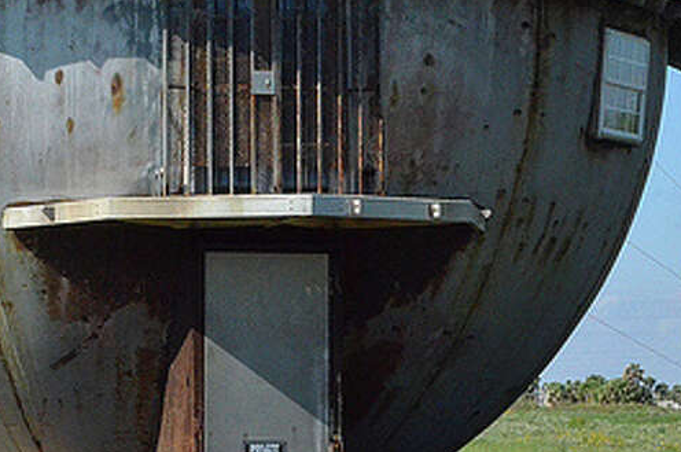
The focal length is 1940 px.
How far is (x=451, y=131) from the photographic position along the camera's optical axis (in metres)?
16.2

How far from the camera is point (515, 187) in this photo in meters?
16.9

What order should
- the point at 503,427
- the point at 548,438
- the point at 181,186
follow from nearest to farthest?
the point at 181,186 → the point at 548,438 → the point at 503,427

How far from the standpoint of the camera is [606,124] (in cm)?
1770

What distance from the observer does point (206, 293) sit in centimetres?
1590

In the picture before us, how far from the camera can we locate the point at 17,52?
15.4 meters

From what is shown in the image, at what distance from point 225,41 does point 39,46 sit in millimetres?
1502

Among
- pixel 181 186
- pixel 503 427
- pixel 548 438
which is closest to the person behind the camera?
pixel 181 186

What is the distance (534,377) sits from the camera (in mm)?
18959

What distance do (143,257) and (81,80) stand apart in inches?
62.6

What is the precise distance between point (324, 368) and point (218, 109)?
7.78 ft

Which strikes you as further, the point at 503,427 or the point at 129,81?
the point at 503,427

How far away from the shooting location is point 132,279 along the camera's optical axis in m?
16.0

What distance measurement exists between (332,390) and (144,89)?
2.96 metres

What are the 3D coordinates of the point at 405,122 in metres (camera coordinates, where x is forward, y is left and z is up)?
(15.96, -0.53, 0.84)

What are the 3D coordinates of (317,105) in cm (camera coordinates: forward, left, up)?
(1561, 18, 97)

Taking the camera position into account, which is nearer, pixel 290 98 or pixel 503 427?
pixel 290 98

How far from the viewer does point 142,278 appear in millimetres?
16004

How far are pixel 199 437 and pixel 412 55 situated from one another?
3.56m

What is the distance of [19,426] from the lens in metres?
16.6

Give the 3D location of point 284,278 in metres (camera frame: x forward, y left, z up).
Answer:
(16.08, 0.46, -0.43)

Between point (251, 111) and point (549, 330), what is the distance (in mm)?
4452

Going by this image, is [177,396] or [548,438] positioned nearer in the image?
[177,396]
